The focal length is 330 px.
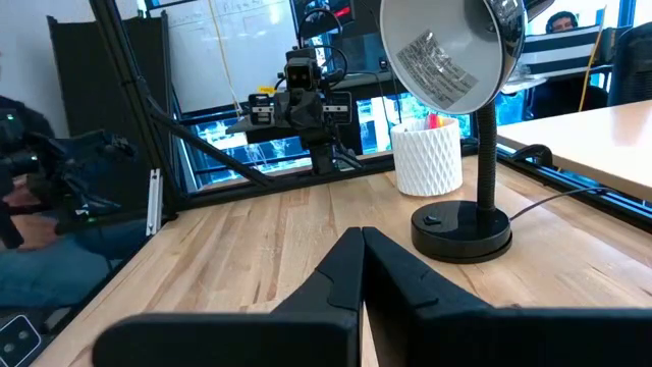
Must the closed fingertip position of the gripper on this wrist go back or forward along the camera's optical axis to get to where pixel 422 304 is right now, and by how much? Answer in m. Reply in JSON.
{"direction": "back", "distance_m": 0.050}

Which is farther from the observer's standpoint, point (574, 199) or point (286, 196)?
point (286, 196)

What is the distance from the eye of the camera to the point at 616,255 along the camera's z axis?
0.359m

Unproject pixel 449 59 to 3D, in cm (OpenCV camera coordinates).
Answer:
(11.1, -11.7, 30.7)

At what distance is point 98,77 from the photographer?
7.825ft

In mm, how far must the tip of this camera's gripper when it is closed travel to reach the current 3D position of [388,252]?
25

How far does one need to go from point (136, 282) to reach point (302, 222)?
0.891 ft

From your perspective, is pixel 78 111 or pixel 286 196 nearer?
pixel 286 196

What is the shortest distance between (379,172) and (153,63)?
2.117m

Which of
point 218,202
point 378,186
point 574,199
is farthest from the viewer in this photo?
point 218,202

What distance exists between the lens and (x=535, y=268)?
362 mm

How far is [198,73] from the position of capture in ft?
9.287

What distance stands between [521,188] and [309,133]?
41.5 centimetres

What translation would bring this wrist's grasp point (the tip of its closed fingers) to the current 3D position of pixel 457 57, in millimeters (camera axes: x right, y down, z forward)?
(106, -136, 194)

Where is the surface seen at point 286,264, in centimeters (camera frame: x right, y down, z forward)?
(-6.2, 11.2, 46.4)

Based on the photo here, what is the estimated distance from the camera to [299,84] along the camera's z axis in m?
0.584

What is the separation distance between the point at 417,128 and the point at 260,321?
638 millimetres

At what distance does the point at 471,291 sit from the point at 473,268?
43 mm

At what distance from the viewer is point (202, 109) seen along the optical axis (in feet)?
9.605

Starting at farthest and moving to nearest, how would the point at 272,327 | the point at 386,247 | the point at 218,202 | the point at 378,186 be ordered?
1. the point at 218,202
2. the point at 378,186
3. the point at 386,247
4. the point at 272,327

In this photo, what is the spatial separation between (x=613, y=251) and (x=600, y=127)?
581 mm

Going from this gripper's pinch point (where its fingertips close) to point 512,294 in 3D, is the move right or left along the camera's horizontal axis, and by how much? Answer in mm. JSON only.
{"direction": "right", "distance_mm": 174}

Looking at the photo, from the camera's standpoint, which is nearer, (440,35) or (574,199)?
(440,35)

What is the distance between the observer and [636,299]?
29.9 centimetres

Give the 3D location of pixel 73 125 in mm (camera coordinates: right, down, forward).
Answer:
(-1966, -447, 2493)

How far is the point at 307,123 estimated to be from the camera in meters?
0.563

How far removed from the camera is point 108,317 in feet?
1.372
